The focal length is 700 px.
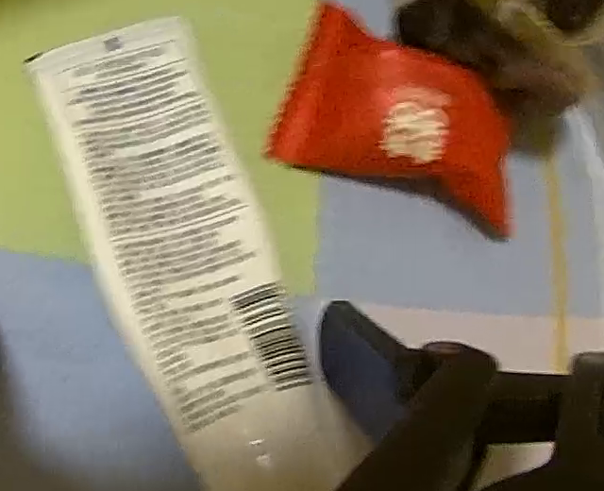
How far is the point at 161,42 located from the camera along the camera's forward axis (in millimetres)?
182

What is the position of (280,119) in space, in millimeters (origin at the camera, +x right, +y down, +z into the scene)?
(-5, -32, 180)

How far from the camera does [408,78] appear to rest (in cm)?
17.0

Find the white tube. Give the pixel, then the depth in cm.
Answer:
(171, 225), 17.0 cm

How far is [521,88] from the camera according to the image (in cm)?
16.6

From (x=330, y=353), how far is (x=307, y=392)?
0.021 metres

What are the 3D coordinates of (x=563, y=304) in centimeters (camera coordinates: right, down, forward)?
(7.4, 1.8, 18.7)

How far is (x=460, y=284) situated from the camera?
0.598 ft

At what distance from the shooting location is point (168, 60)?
181 mm

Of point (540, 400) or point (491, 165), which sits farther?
point (491, 165)

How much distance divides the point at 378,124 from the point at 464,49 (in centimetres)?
2.9

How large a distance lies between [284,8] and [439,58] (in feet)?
0.169

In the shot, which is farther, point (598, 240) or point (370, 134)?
point (598, 240)

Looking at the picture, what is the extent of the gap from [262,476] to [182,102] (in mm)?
96

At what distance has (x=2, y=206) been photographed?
16.4cm

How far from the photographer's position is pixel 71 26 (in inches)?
7.13

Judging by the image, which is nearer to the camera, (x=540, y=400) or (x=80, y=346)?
(x=540, y=400)

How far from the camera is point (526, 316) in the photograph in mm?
183
